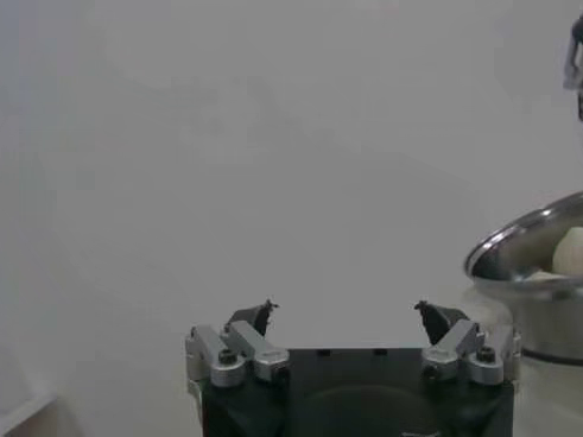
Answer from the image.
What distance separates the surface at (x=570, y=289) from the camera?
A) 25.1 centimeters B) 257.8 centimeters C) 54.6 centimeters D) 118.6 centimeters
A)
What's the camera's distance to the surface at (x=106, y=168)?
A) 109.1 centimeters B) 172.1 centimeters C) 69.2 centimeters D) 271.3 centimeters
C)
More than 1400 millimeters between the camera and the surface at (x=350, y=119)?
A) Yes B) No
B)
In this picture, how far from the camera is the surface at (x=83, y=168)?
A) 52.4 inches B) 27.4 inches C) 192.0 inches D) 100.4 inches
B)
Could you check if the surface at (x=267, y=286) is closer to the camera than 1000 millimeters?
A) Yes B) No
A)
